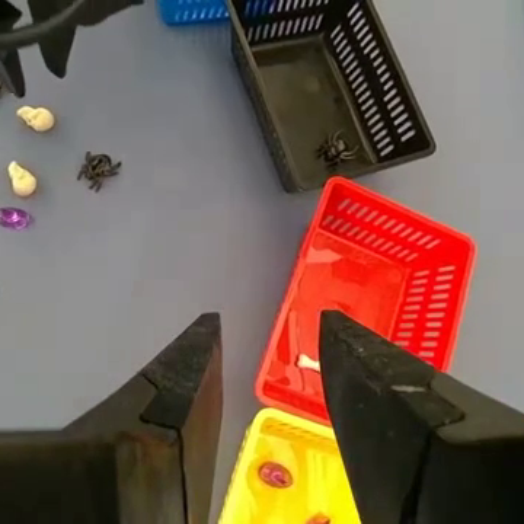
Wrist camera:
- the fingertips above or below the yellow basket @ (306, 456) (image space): above
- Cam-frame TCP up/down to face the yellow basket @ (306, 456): down
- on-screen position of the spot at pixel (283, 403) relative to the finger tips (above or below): below
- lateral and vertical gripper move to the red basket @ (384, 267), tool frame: 11.5 cm right; 7.7 cm down
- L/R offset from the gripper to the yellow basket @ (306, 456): 4.7 cm right
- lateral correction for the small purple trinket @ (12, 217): left
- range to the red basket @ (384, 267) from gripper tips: 28.1 cm
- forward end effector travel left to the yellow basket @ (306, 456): 15.8 cm
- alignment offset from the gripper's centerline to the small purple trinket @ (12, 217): 15.4 cm left; 2.9 cm down
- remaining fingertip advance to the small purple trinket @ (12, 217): 21.4 cm
